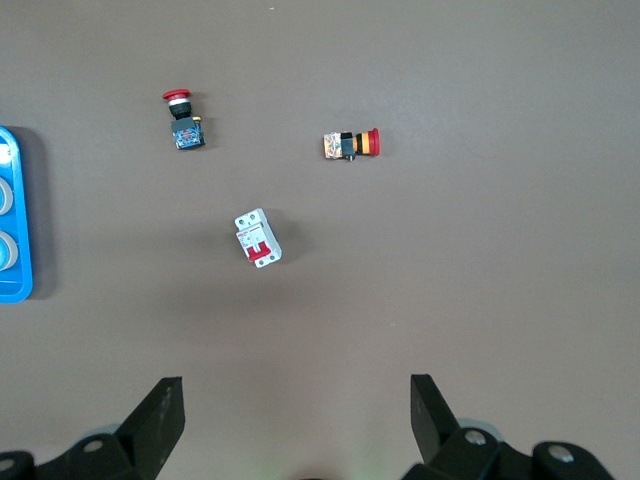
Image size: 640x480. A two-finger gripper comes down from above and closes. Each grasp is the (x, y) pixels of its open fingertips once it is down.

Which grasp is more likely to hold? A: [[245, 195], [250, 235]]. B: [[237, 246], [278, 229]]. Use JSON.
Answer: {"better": "B", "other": "finger_hits_object"}

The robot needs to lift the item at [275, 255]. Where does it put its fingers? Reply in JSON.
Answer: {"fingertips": [[235, 253], [282, 222]]}

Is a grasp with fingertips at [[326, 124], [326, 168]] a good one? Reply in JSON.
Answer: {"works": true}

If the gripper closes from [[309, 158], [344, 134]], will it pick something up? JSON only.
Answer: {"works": false, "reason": "finger_hits_object"}

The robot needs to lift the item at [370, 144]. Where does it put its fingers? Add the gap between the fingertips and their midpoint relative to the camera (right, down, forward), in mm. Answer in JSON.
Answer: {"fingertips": [[349, 125], [353, 167]], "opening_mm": 59, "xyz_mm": [42, -136, 555]}

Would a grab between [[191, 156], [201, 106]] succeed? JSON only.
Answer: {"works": true}

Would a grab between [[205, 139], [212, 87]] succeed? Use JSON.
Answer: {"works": false, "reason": "finger_hits_object"}

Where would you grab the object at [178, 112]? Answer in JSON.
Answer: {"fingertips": [[169, 124], [209, 115]]}

